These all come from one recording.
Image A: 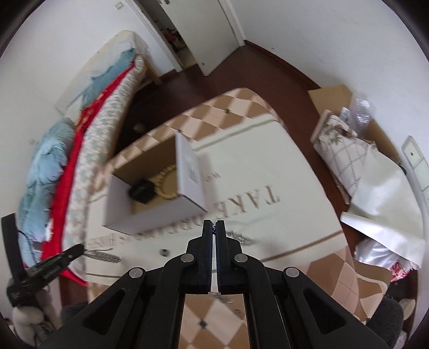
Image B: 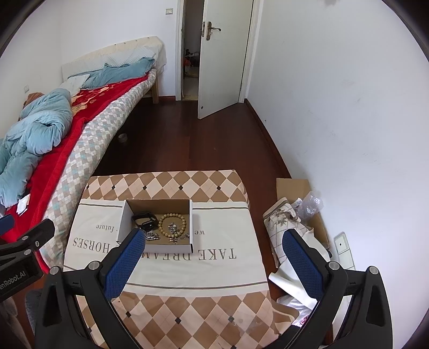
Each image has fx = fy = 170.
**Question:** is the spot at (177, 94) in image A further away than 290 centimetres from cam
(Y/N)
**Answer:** N.

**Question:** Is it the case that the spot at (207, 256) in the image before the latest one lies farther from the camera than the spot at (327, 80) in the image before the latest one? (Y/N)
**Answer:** N.

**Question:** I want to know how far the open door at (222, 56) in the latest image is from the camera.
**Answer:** 133.5 centimetres.

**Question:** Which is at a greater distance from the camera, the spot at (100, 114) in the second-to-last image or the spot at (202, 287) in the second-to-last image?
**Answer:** The spot at (100, 114) in the second-to-last image.

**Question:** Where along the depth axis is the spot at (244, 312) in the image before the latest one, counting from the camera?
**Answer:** 16.8 centimetres.

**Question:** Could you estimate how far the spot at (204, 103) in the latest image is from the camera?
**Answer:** 160.3 centimetres.

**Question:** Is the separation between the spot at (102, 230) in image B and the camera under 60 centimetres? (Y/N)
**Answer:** Y.

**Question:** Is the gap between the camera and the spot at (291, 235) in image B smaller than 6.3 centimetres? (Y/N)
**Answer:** N.

